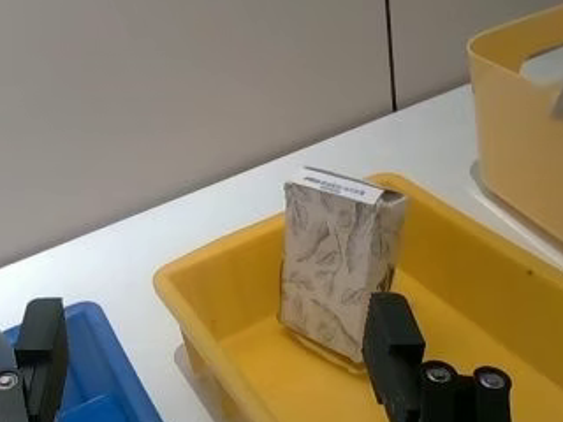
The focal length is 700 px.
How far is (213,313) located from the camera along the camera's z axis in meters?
0.449

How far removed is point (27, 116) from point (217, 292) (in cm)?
22.4

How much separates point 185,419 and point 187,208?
0.840 feet

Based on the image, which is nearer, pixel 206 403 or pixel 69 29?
pixel 206 403

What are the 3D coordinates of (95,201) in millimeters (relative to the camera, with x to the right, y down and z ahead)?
(-166, -9, 603)

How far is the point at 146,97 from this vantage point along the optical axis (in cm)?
59.1

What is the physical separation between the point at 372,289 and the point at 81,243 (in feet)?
0.989

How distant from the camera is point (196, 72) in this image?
60.9 centimetres

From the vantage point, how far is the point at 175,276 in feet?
1.396

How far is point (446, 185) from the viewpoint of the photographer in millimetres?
619

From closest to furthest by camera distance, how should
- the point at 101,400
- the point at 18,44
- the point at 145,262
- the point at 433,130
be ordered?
the point at 101,400, the point at 18,44, the point at 145,262, the point at 433,130

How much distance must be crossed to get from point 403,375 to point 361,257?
0.231 meters

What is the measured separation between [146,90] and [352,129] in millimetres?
241

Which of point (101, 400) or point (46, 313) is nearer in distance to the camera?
point (46, 313)

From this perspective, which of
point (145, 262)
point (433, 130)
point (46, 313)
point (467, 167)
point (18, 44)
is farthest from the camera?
point (433, 130)

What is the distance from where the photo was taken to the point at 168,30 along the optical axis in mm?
576

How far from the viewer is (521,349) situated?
1.387 ft

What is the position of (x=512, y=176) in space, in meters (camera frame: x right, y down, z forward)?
(0.167, -0.025, 0.534)

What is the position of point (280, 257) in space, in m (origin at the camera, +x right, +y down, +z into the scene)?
(-0.002, 0.031, 0.464)

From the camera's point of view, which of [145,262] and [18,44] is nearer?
[18,44]

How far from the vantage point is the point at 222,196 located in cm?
65.1

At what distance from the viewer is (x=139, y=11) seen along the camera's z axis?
1.817 feet

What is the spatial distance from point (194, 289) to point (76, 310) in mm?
75
